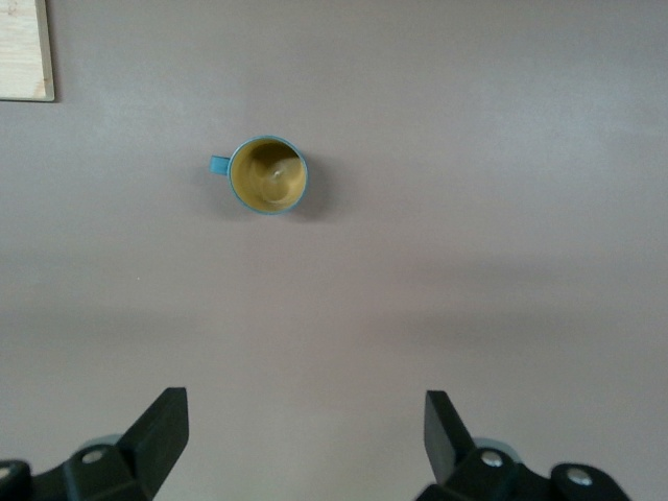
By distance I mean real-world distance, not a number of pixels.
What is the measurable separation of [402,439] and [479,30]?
22.17 inches

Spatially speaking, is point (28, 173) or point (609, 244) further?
point (609, 244)

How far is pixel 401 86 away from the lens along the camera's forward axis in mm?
494

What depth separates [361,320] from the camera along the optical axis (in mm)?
556

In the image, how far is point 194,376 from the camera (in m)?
0.565

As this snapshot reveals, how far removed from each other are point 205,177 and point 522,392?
1.761ft

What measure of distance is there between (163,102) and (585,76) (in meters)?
0.522

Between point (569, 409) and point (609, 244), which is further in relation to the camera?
point (569, 409)

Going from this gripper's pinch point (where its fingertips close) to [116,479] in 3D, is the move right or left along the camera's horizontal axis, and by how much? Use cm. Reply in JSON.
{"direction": "left", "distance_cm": 4.3}

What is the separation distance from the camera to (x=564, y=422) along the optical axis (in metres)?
0.599

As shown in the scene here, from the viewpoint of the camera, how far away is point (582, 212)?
53.4cm

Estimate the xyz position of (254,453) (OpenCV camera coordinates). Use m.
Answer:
(-0.122, 0.298, 0.594)

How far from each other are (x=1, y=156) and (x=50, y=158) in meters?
0.059

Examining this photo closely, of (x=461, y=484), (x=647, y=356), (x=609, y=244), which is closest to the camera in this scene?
(x=461, y=484)

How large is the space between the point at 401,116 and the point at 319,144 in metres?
0.107

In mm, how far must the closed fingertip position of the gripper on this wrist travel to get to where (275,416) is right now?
462

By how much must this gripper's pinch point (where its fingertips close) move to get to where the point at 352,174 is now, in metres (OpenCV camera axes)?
(0.031, -0.158, 0.351)

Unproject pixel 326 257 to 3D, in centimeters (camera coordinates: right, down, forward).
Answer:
(-1.4, 0.7, 53.6)

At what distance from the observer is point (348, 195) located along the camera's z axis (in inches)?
20.48

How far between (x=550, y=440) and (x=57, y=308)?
0.733m

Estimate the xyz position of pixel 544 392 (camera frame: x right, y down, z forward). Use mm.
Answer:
(305, 207, 588)

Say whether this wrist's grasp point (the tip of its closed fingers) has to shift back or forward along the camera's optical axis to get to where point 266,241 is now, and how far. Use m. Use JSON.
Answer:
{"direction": "forward", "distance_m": 0.365}

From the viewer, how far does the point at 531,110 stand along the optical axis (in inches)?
19.89

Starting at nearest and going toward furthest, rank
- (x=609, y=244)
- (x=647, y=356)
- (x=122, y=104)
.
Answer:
(x=122, y=104) < (x=609, y=244) < (x=647, y=356)

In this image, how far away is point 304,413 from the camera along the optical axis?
0.583 meters

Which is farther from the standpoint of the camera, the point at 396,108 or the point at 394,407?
the point at 394,407

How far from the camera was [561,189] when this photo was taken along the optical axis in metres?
0.527
